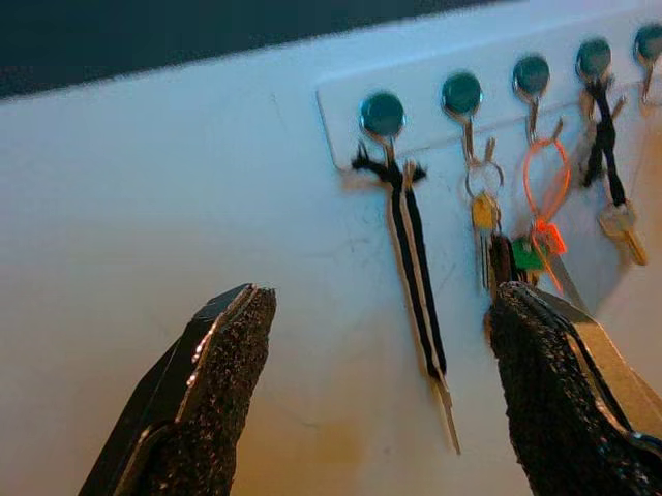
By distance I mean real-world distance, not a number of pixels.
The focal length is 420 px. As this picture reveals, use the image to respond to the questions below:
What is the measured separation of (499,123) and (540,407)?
15.8 cm

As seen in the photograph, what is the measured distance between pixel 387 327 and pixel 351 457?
0.227 feet

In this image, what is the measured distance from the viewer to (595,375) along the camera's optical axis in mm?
71

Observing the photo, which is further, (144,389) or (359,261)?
(359,261)

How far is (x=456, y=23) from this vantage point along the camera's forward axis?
7.39 inches

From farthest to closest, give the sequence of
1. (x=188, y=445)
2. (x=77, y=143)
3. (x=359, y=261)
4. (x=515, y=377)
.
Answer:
1. (x=359, y=261)
2. (x=77, y=143)
3. (x=515, y=377)
4. (x=188, y=445)

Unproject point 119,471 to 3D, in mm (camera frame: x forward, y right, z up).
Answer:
(60, -31, -32)

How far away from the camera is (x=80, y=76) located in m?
0.147

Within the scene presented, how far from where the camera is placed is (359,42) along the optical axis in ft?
0.573

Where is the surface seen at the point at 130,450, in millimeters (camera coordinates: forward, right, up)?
(62, -30, -30)

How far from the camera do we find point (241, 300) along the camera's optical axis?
95mm

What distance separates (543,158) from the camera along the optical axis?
8.44 inches

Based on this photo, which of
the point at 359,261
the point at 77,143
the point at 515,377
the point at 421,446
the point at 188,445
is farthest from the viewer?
the point at 421,446

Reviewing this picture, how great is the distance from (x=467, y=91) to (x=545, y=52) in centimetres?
5.1

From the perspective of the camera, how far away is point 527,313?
0.091 m

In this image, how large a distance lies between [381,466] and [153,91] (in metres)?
0.204

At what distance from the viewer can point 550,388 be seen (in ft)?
0.251

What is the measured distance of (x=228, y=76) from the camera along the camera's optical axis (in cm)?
16.1

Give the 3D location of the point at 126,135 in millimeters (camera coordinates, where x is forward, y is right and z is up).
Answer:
(154, -76, 41)

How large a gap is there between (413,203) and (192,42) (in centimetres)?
11.0

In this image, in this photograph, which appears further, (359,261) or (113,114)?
(359,261)

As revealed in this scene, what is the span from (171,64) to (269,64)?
36 millimetres

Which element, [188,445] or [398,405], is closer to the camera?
[188,445]
